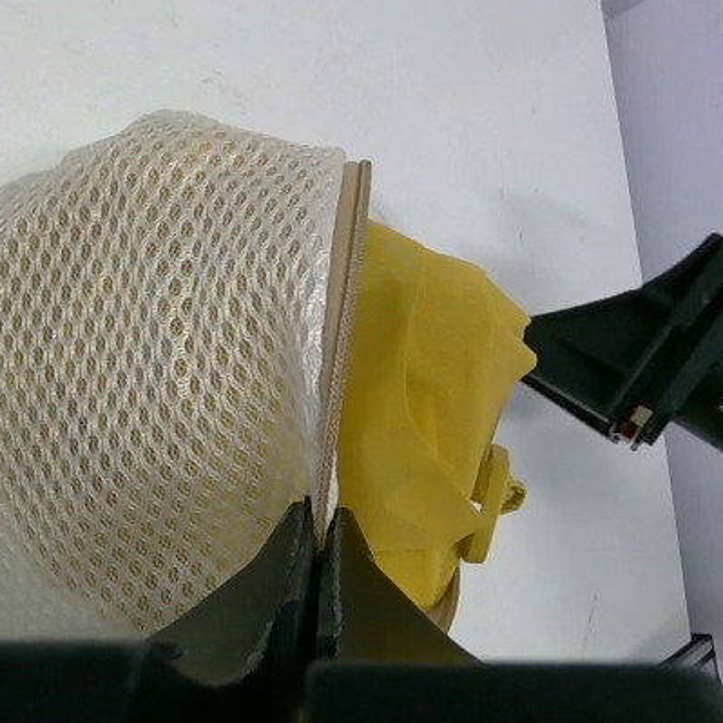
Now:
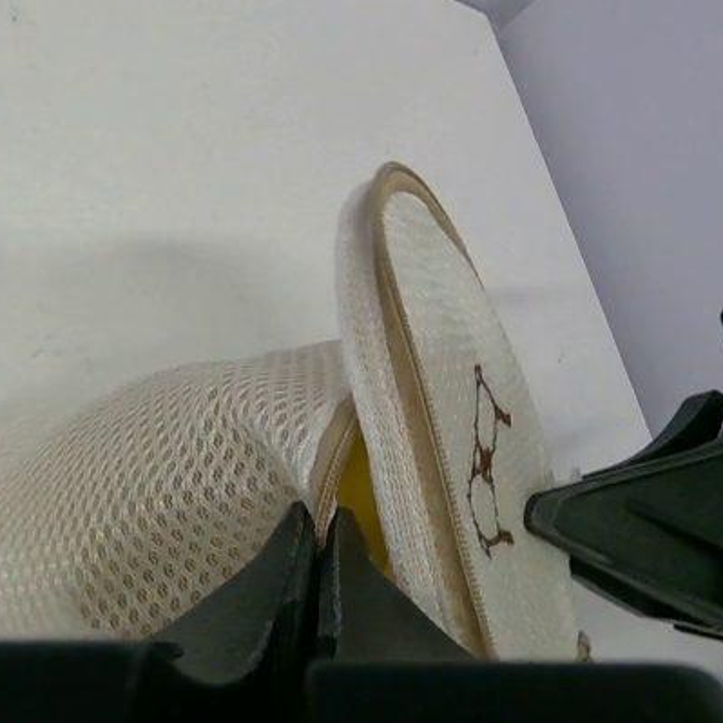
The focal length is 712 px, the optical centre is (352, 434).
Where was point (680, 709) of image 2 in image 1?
on the gripper
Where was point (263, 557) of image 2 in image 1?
on the gripper
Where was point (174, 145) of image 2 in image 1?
out of view
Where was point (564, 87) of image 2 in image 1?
[658, 84]
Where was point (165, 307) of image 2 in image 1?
[311, 98]
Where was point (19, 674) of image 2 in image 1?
on the gripper
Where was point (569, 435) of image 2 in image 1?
hidden
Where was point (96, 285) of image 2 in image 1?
[264, 53]
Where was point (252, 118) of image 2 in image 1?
out of view
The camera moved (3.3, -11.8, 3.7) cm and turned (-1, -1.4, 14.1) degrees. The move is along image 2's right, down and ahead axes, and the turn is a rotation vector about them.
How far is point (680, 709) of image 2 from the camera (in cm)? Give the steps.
In image 1: it moves with the camera, so can't triangulate
Depth by eye ≈ 3.1 cm
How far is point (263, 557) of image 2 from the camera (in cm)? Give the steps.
In image 1: it moves with the camera, so can't triangulate
Depth by eye ≈ 11.0 cm
